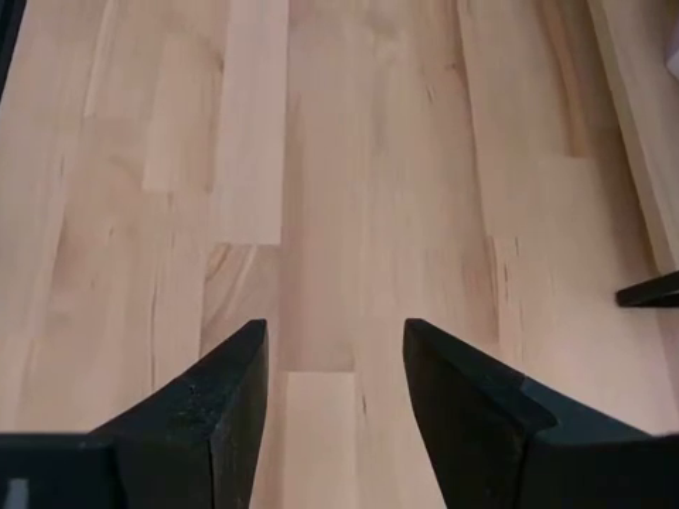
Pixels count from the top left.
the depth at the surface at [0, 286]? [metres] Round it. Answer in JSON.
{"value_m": 0.26}
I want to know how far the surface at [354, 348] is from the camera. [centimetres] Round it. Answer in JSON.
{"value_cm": 28}
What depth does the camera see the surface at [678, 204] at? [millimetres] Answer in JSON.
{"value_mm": 297}
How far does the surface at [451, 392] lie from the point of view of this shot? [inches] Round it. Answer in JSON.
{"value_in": 3}
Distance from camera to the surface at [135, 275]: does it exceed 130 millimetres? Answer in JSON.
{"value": true}
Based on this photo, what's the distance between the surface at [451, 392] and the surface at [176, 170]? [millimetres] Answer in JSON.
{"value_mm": 265}
